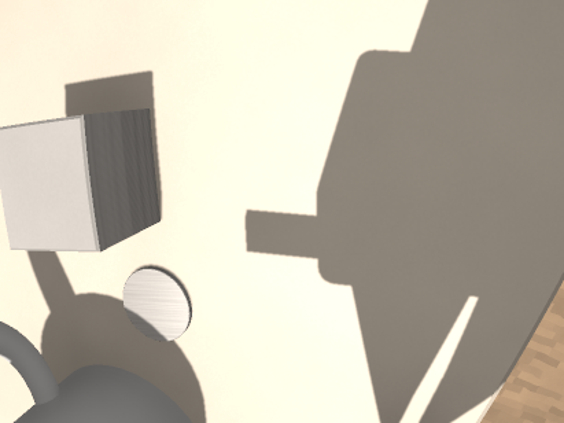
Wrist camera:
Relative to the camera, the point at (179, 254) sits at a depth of 15 centimetres.
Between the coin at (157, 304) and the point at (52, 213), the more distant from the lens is the coin at (157, 304).
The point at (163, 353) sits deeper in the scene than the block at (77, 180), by 4 centimetres.
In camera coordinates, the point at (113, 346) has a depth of 17 centimetres.
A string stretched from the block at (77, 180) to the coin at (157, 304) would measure 5 centimetres.
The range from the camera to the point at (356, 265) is 14 centimetres.
